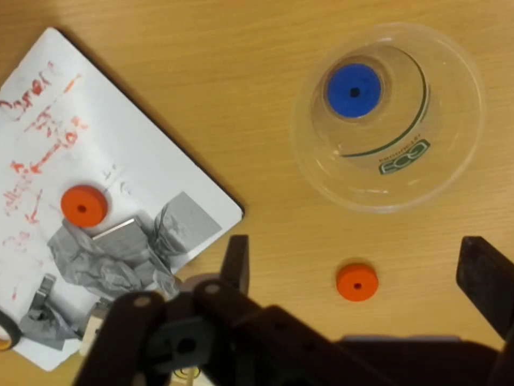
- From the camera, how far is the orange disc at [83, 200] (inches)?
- About 12.7 in.
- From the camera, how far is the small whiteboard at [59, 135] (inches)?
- About 12.2 in.
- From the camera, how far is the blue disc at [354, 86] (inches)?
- About 11.3 in.
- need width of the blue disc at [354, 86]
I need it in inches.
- Close to 1.5 in.
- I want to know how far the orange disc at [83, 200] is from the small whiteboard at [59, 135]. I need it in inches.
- Around 2.1 in.
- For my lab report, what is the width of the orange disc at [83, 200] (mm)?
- roughly 38 mm
